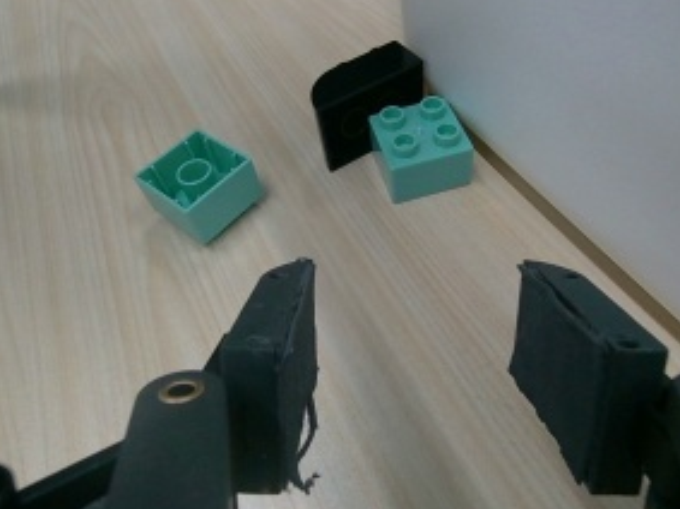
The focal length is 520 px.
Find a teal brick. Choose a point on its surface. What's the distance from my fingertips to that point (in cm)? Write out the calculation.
Where the fingertips would meet: at (412, 296), depth ≈ 11.2 cm
Teal brick: at (419, 140), depth ≈ 19.2 cm
Forward = object depth - fingertip depth = 19.2 - 11.2 = 8.0 cm
Right of the fingertips ≈ 0.9 cm
Down from the fingertips ≈ -5.3 cm
Straight-line distance = √(forward² + right² + down²) = √(8.0² + 0.9² + (-5.3)²) = 9.6 cm
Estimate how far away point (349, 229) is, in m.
0.196
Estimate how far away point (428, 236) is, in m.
0.190
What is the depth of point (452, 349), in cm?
16.3
